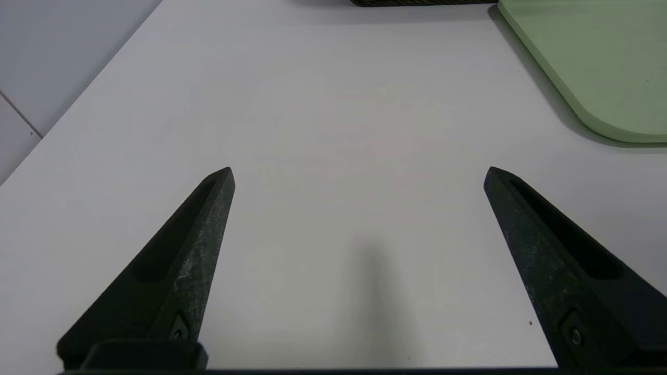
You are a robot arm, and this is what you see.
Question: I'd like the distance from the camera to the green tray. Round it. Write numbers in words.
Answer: Thirteen inches

